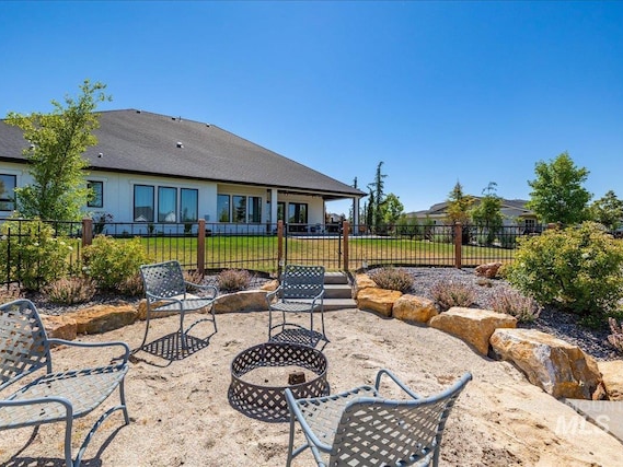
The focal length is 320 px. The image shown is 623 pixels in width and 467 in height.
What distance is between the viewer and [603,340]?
4689mm

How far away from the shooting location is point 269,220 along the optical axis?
19.7 meters

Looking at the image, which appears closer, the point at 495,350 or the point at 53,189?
the point at 495,350

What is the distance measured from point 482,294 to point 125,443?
19.8 ft

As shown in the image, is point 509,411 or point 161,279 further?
point 161,279

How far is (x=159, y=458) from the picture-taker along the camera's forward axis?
2.17 metres

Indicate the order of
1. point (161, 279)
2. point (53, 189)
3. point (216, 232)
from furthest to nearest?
1. point (216, 232)
2. point (53, 189)
3. point (161, 279)

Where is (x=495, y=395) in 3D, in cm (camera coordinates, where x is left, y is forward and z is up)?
(-195, 343, -172)

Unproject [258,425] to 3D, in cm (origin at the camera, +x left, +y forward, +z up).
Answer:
(43, 259, -157)

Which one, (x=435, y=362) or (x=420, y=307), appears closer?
(x=435, y=362)

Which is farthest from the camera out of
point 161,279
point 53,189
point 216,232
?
point 216,232

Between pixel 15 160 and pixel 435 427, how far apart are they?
15.9 metres

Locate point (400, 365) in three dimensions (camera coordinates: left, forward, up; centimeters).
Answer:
(-108, 392, -162)

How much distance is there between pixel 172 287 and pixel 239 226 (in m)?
13.4

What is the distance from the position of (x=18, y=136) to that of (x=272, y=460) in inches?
713

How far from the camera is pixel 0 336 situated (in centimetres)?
217

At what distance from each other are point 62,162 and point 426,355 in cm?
1162

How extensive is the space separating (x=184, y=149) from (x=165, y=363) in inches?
698

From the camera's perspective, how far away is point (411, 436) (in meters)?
1.43

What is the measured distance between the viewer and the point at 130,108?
2123 centimetres

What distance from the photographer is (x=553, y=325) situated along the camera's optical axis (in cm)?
507

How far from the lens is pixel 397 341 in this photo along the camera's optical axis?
4.72 metres

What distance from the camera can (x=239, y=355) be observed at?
3.38 m
